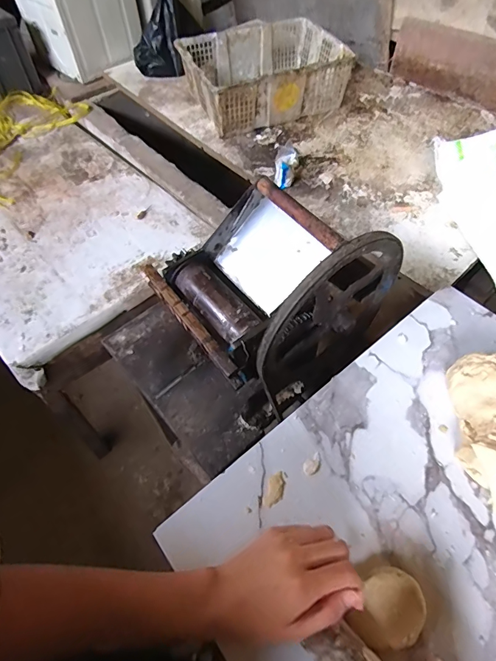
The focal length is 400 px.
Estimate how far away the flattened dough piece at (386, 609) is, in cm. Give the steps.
Edges: (386, 566), (386, 651)
Actual span ≈ 7.3 cm
Span in the image = 651 - 566 = 85 px
Distance from the camera = focal length · actual span / span in the image = 400 · 7.3 / 85 = 34.4 cm
